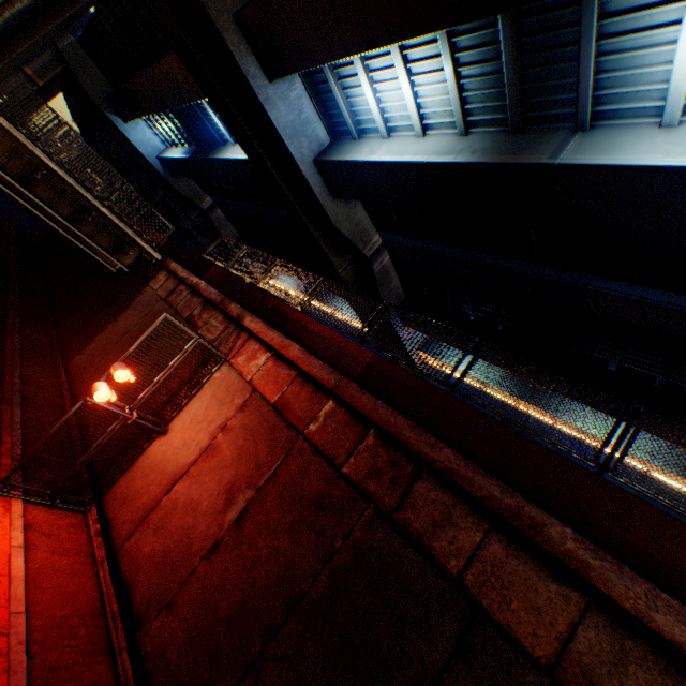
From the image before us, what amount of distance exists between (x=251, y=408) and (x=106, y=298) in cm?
1324

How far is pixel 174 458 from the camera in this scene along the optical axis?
8.37 meters

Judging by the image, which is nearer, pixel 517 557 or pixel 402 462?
pixel 517 557

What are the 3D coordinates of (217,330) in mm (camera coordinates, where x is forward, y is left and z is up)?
(10555, 3876, 379)

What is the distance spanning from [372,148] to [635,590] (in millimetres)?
14617

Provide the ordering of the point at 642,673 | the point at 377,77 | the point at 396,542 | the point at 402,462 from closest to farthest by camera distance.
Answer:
the point at 642,673 → the point at 396,542 → the point at 402,462 → the point at 377,77

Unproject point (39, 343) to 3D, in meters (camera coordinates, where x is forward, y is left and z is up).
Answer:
(14.76, 13.07, -0.02)

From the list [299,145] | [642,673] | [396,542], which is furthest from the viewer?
[299,145]

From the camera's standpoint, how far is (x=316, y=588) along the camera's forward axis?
532cm

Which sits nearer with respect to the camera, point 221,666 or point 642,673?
point 642,673

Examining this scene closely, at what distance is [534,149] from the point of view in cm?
934

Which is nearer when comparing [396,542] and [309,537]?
[396,542]

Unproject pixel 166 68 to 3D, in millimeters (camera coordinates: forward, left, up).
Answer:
(17984, 9245, 14416)

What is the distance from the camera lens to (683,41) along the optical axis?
258 inches

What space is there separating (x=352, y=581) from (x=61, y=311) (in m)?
21.3

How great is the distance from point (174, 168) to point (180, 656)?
3701 cm

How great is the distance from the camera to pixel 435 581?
470cm

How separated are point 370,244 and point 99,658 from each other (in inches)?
743

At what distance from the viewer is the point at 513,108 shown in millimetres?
9516

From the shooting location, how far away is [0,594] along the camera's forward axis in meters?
5.52

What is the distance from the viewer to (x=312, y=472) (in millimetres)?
6445

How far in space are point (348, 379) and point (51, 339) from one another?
16648mm

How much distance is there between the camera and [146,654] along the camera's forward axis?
19.6 feet
